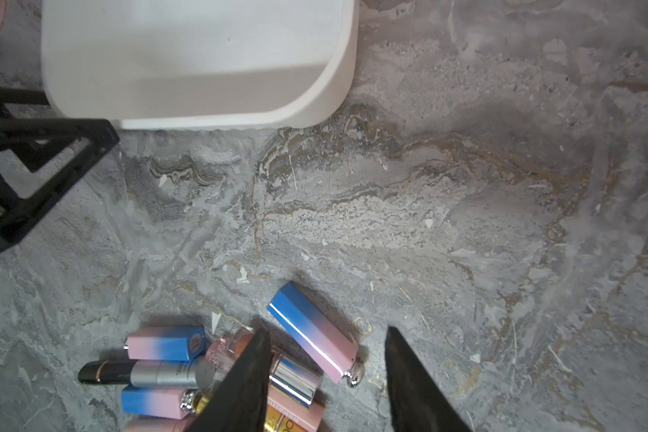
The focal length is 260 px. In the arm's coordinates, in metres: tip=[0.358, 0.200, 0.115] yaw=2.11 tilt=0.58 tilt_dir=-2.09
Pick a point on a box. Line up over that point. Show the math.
Box: at (196, 42)
Where the gripper would land: (374, 273)
Gap right in the picture ~ -0.157 m
Gap up in the picture ~ 0.181 m
Picture right, in the arm's axes = (cos(yaw), sin(yaw)) = (cos(2.11), sin(2.11)) = (-0.513, 0.858)
Picture up, in the arm's axes = (-sin(yaw), cos(yaw)) = (-0.858, -0.513)
Move = gap right * picture right + gap up * picture up = -0.157 * (-0.513, 0.858) + 0.181 * (-0.858, -0.513) = (-0.075, -0.228) m
Goal = tip + move = (0.358, 0.200) + (-0.075, -0.228) = (0.283, -0.028) m
Length of the move = sqrt((-0.075)**2 + (-0.228)**2) = 0.240 m
Lined up before the move (within 0.02 m)? 0.240 >= 0.02, so no
